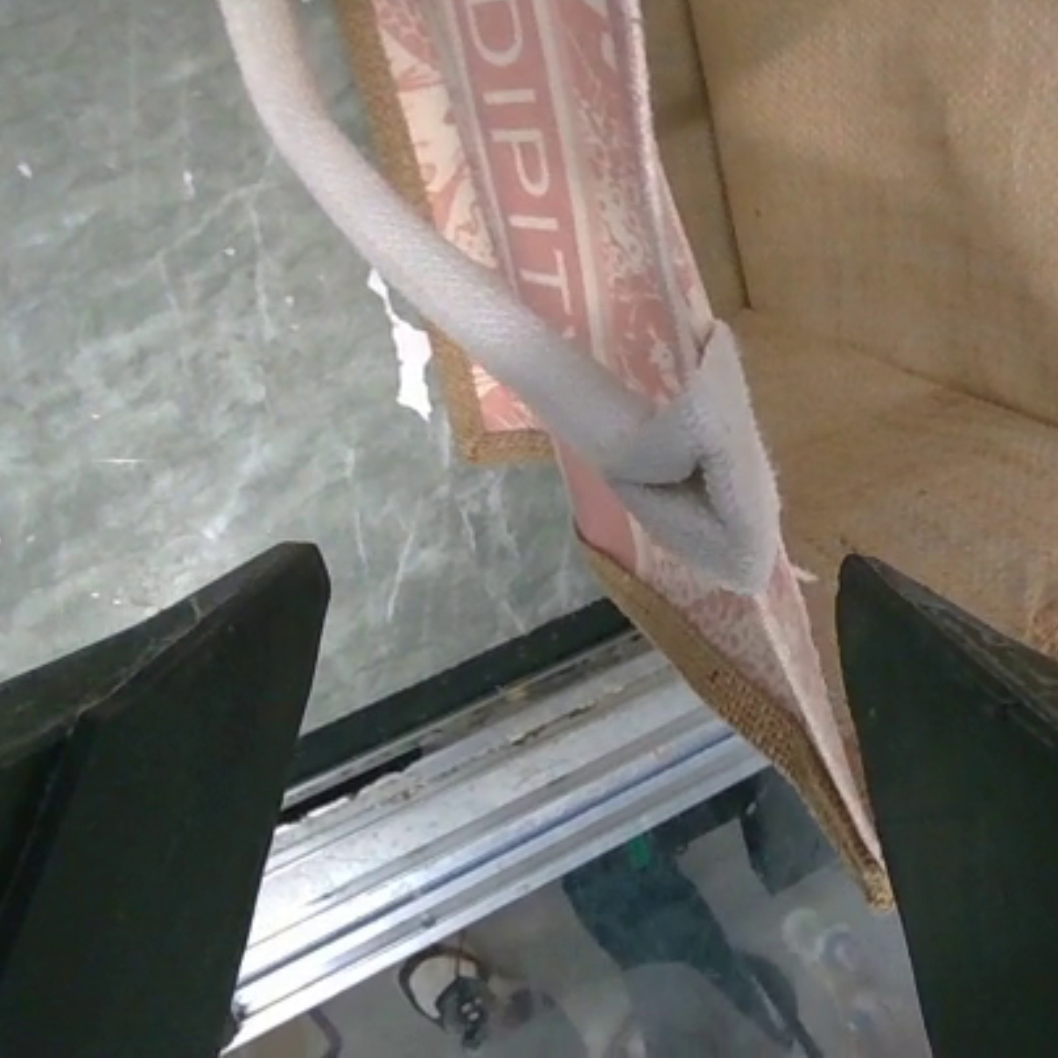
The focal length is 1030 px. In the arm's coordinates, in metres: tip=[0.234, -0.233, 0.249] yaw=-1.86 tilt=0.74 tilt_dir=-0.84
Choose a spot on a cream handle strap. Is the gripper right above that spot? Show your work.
Cream handle strap: pixel (460, 311)
Spot straight below the gripper: (308, 329)
Offset right in the image ~ -0.001 m
Offset up in the image ~ 0.029 m
Image right, in the arm's axes = (cos(yaw), sin(yaw)) = (cos(-1.86), sin(-1.86)) = (-0.285, -0.958)
Image up, in the arm's axes = (-sin(yaw), cos(yaw)) = (0.958, -0.285)
Move = offset right * image right + offset up * image up = -0.001 * (-0.285, -0.958) + 0.029 * (0.958, -0.285) = (0.028, -0.007) m
Goal = tip + move = (0.234, -0.233) + (0.028, -0.007) = (0.262, -0.240) m
Length of the move = sqrt(0.028**2 + (-0.007)**2) = 0.029 m
Lined up (within 0.02 m)? 0.029 >= 0.02, so no
